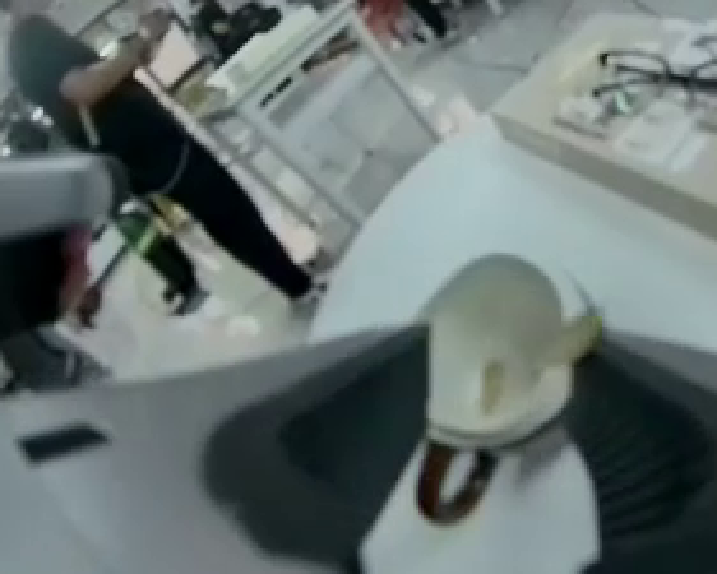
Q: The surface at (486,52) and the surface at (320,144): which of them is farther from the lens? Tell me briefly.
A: Farther: the surface at (320,144)
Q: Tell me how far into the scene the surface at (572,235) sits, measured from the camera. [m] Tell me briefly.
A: 0.23 meters from the camera.
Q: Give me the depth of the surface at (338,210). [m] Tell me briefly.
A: The camera is 1.35 meters from the surface at (338,210).
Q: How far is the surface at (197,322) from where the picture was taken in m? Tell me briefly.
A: The surface at (197,322) sits about 2.64 meters away.
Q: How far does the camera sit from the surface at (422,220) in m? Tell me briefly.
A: Estimated at 0.35 meters.
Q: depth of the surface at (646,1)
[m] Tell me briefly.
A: Depth: 1.14 meters.
